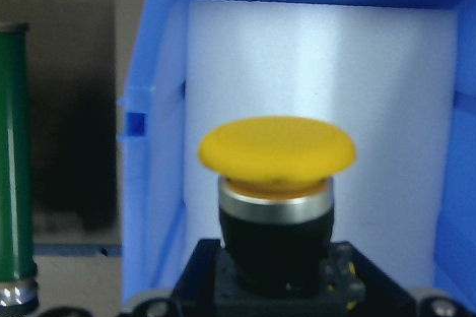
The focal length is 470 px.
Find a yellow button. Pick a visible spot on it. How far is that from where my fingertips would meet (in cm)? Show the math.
Where the fingertips would meet: at (275, 267), depth ≈ 16.0 cm
Yellow button: at (276, 153), depth ≈ 12.5 cm
Ahead = object depth - fingertip depth = 12.5 - 16.0 = -3.5 cm
Right of the fingertips ≈ -0.2 cm
Down from the fingertips ≈ -4.3 cm
Straight-line distance = sqrt(ahead^2 + right^2 + down^2) = sqrt((-3.5)^2 + (-0.2)^2 + (-4.3)^2) = 5.5 cm
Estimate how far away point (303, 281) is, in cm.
12.2
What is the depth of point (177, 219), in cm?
29.1
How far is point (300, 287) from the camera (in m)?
0.122
